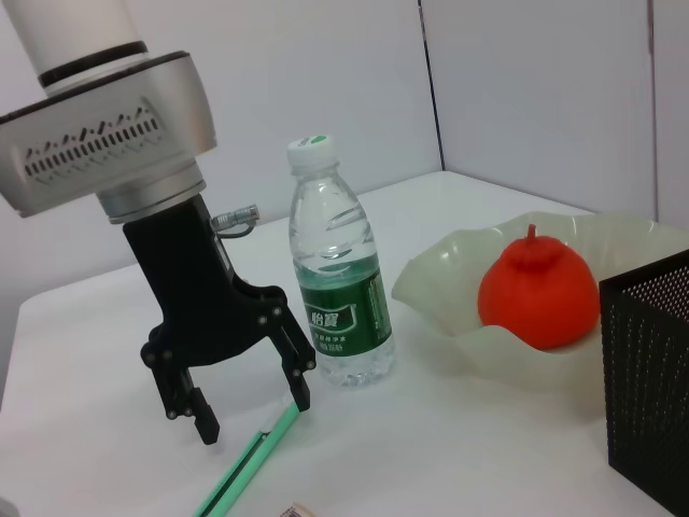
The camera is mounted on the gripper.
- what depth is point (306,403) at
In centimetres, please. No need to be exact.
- about 44 centimetres
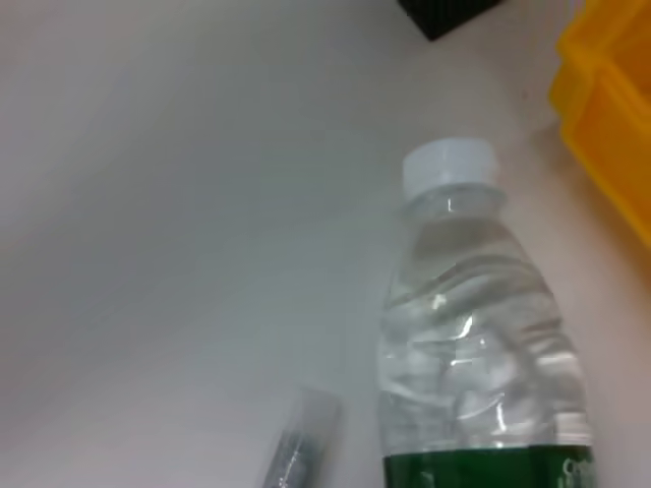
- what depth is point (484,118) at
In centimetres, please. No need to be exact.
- about 25 centimetres
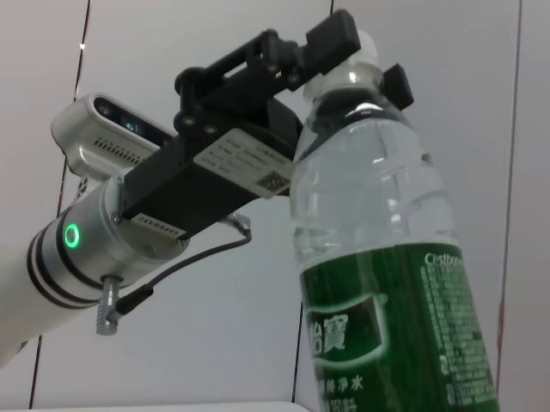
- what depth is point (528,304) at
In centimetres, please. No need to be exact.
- about 51 centimetres
